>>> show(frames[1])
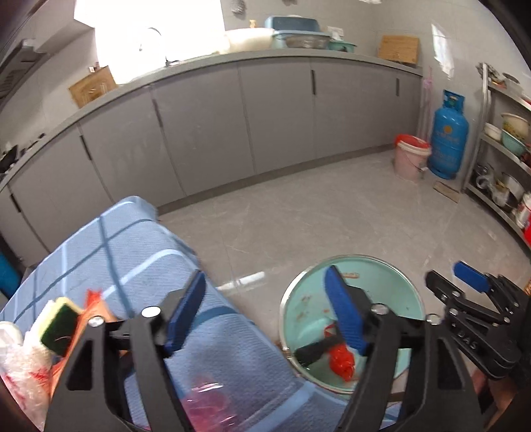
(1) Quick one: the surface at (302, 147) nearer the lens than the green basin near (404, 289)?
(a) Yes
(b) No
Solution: b
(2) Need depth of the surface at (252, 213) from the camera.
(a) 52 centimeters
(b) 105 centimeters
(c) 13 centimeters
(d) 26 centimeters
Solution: b
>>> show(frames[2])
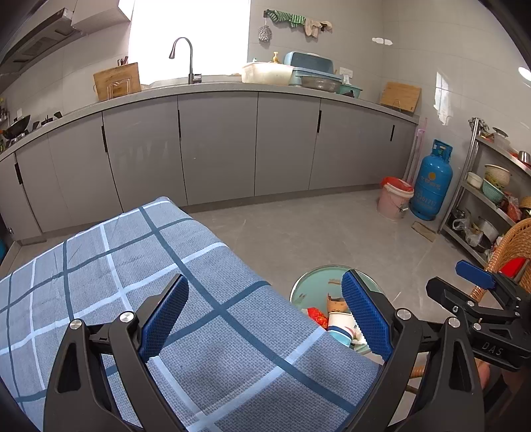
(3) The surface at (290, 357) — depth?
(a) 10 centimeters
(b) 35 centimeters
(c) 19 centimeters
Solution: c
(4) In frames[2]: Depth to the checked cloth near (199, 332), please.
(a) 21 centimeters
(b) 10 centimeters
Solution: a
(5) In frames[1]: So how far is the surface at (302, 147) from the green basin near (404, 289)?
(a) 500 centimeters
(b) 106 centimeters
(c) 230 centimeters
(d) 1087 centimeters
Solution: b
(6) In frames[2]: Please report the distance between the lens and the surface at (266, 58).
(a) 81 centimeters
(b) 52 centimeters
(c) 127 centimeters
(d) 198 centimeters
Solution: c
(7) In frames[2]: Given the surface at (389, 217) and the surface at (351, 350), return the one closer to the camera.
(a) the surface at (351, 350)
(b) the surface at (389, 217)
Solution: a
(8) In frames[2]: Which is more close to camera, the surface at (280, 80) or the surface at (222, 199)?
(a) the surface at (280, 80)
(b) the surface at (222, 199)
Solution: a
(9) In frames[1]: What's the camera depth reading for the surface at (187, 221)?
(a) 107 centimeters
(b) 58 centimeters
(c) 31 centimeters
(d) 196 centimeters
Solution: a
